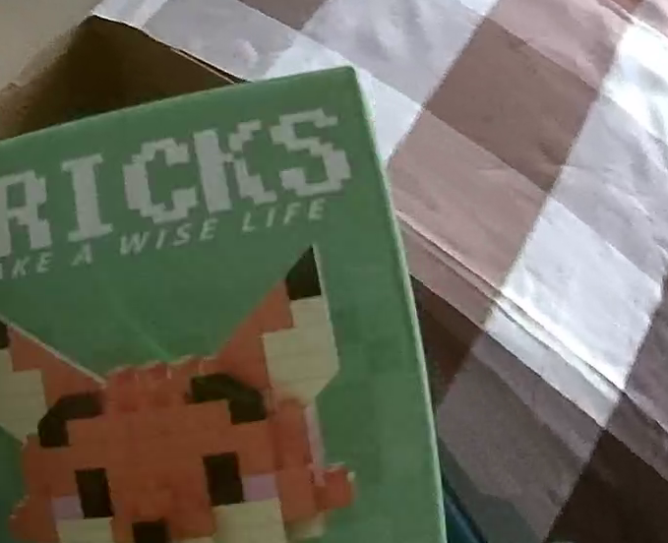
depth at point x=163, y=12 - 412mm.
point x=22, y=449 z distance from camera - 77mm.
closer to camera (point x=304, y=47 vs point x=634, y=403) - Point x=634, y=403.
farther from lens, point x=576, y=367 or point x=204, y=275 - Point x=576, y=367.
